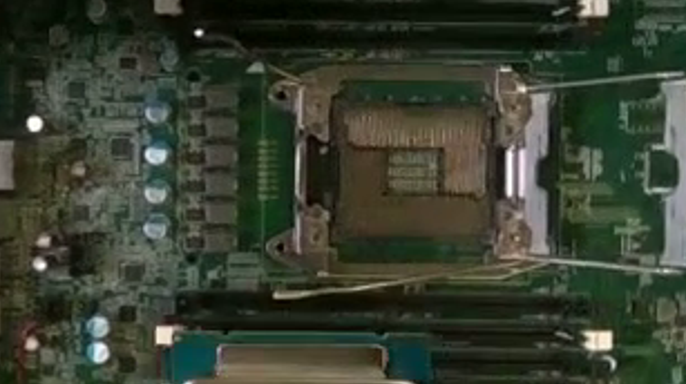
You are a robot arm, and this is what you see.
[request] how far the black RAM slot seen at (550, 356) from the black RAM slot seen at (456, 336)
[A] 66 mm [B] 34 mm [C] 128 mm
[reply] B
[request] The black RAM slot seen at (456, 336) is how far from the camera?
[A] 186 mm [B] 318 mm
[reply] B
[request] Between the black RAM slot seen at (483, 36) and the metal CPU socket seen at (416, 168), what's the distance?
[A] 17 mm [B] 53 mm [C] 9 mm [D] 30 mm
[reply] B
